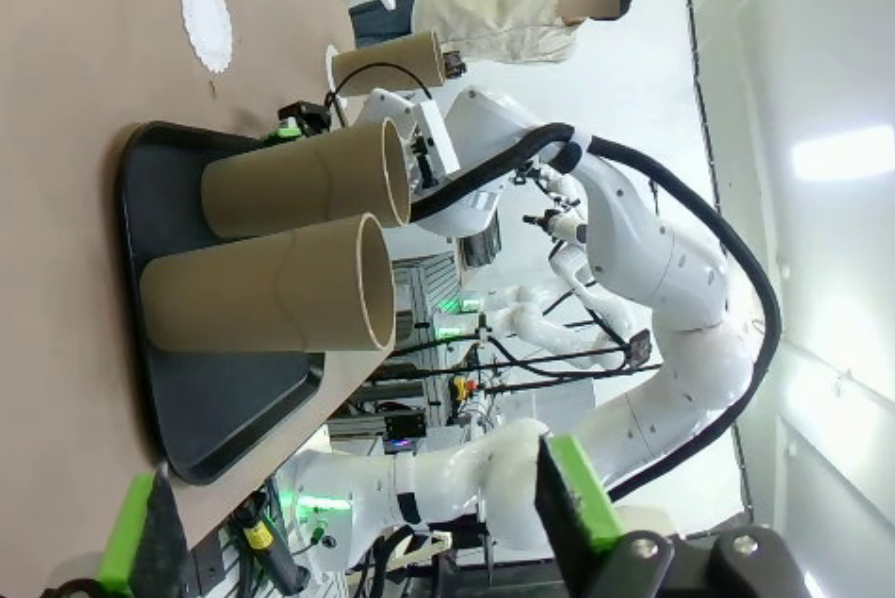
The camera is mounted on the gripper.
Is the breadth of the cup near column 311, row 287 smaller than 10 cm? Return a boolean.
True
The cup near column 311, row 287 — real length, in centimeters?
About 16.7 cm.
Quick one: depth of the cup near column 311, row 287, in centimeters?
38.3 cm, roughly.
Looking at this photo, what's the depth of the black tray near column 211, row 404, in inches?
The depth is 20.0 in.
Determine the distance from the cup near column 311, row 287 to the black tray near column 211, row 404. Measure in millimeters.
Just about 186 mm.
